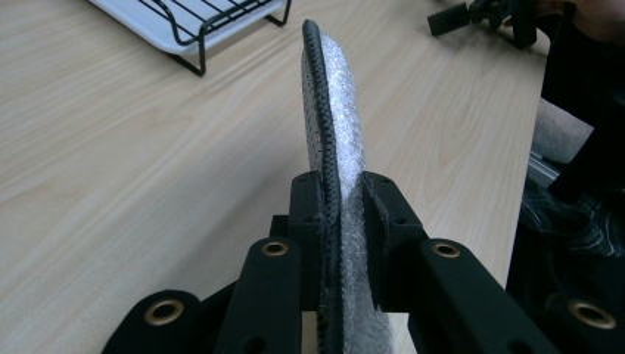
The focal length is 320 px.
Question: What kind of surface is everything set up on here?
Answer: It's a pale surface with a wood-grain look.

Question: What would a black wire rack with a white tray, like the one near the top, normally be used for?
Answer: Draining or drying things like dishes

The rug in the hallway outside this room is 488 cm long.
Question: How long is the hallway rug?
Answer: The hallway rug is 488 cm long.

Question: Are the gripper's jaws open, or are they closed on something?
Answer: They are closed on a thin, silvery pad with a dark edge.

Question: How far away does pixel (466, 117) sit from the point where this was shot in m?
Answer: 0.298 m

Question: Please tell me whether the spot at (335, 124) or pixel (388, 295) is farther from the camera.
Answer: the spot at (335, 124)

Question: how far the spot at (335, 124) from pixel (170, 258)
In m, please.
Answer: 0.115 m

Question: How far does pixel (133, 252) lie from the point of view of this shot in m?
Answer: 0.162 m

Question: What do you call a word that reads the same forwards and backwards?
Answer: A palindrome

